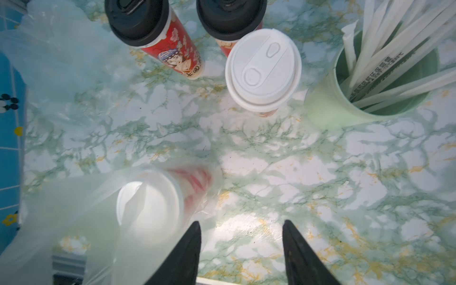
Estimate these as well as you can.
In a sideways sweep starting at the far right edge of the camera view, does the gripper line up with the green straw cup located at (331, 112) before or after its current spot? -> before
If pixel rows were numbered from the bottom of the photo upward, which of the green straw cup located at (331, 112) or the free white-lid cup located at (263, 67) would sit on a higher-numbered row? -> the free white-lid cup
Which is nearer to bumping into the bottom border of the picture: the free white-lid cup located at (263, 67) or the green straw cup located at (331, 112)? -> the green straw cup
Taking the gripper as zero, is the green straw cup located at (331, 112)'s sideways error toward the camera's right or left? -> right
